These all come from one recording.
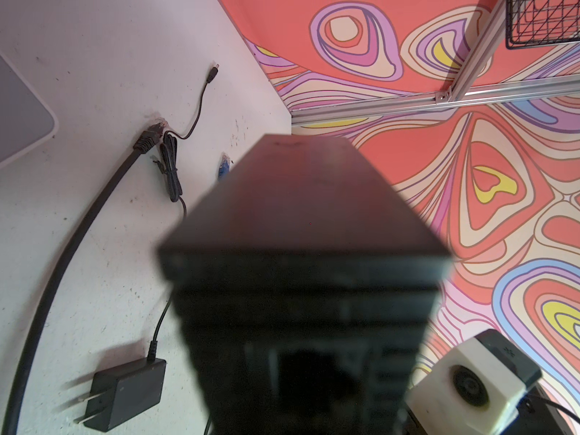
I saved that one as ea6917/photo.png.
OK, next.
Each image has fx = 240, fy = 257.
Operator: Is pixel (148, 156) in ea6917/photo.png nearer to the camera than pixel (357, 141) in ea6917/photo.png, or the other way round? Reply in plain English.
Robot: Should be pixel (148, 156) in ea6917/photo.png.
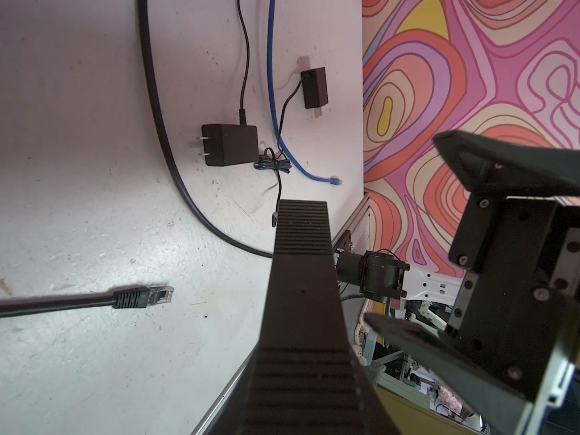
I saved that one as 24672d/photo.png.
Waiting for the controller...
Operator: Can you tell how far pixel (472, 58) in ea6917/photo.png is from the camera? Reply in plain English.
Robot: 48.3 cm from the camera.
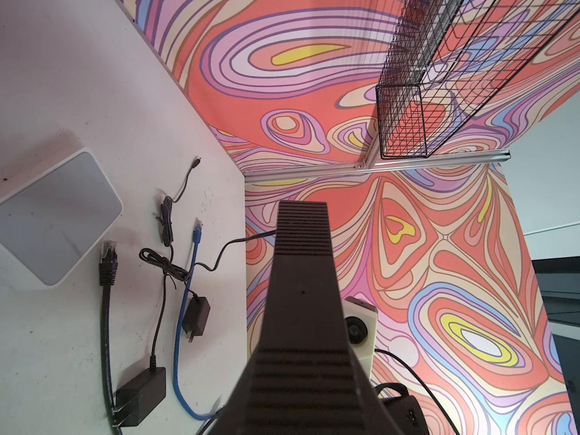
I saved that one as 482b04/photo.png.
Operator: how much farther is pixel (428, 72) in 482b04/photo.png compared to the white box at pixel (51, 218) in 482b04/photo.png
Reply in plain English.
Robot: Around 30.3 cm, I think.
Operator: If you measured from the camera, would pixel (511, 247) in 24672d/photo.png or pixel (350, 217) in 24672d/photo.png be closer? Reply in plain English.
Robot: Pixel (511, 247) in 24672d/photo.png is closer.
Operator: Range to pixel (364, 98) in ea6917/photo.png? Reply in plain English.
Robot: 68.9 cm.
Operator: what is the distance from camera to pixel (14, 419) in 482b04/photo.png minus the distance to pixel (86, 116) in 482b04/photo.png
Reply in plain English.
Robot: Around -7.3 cm, I think.
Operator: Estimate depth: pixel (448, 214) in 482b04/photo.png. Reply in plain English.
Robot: Depth: 82.0 cm.
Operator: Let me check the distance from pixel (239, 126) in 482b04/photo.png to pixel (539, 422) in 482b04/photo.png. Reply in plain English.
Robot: It's about 114.8 cm.
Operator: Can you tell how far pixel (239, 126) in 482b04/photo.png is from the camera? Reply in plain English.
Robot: It's roughly 64.8 cm from the lens.
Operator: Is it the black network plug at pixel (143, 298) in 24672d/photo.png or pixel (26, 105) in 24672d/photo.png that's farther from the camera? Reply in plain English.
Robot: The black network plug at pixel (143, 298) in 24672d/photo.png is the more distant one.
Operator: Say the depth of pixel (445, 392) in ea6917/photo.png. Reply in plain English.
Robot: Close to 14.3 cm.
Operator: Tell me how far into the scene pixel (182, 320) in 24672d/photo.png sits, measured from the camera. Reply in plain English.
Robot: Pixel (182, 320) in 24672d/photo.png sits about 23.4 cm away.
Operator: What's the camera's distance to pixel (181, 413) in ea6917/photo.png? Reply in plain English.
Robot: Somewhere near 29.3 cm.
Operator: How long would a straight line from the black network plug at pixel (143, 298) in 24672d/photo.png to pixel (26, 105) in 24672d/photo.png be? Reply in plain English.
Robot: About 13.0 cm apart.
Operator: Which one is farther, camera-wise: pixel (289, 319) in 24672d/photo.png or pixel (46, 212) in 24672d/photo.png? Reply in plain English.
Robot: Pixel (46, 212) in 24672d/photo.png is more distant.
